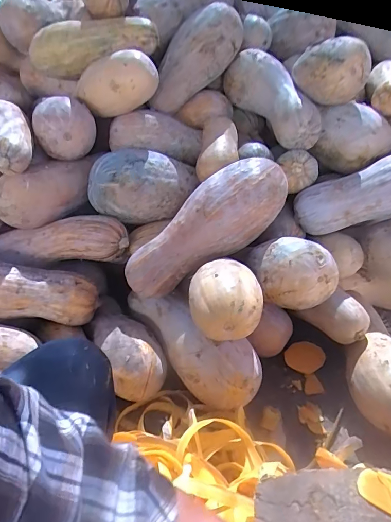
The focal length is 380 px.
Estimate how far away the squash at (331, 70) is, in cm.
104.6
